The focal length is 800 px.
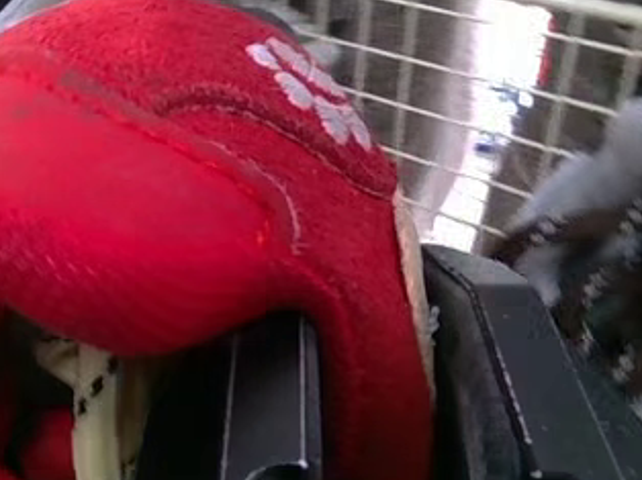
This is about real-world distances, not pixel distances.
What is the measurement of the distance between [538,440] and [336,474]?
0.065 feet

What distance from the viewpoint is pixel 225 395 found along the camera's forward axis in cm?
6.4

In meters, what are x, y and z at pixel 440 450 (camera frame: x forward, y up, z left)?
(0.077, -0.020, -0.011)

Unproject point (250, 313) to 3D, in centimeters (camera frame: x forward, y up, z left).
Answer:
(6.8, -0.6, 0.6)

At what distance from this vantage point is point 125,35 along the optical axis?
0.276ft

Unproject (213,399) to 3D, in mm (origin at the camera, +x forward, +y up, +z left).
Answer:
(64, -13, 9)

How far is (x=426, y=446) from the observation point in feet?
0.247

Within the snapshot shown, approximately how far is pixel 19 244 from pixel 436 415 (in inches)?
1.66

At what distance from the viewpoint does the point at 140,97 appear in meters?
0.075

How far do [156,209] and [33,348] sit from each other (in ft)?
0.069

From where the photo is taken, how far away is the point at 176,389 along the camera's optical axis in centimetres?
6.6

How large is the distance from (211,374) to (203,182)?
17 millimetres

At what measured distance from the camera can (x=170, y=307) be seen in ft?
0.202

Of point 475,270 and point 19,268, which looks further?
point 475,270

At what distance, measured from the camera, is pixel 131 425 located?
2.77 inches

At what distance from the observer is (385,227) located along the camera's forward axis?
0.268ft

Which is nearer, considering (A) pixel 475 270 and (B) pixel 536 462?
(B) pixel 536 462

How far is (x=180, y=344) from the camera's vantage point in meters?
0.065
